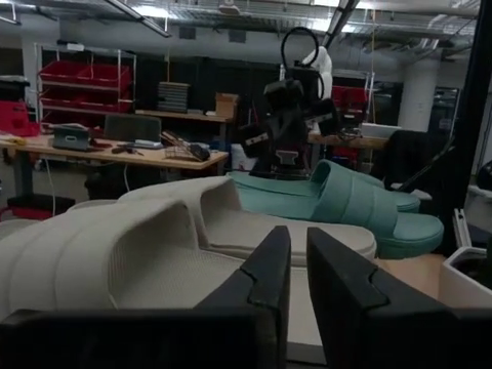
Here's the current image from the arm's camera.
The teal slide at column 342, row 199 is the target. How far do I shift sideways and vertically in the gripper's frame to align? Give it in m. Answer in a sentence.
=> Shift 0.064 m to the right and 0.070 m down.
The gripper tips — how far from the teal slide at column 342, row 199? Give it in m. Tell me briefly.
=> Looks like 0.235 m.
